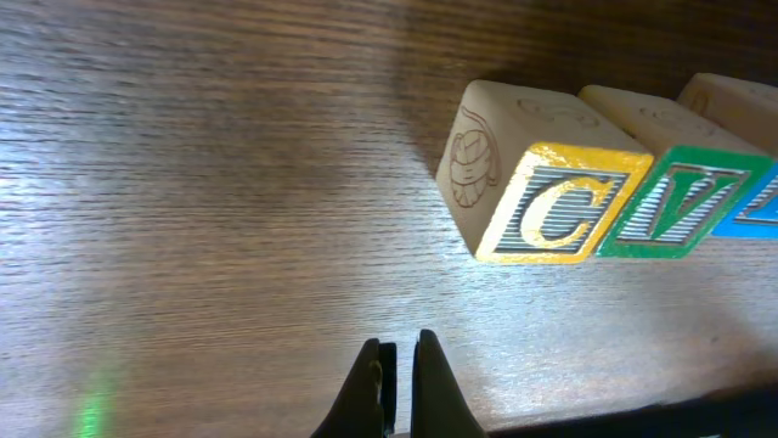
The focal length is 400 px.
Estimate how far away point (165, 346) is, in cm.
12.8
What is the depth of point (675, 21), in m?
0.091
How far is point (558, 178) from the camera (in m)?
0.073
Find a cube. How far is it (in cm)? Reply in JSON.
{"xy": [541, 170], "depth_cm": 7.2}
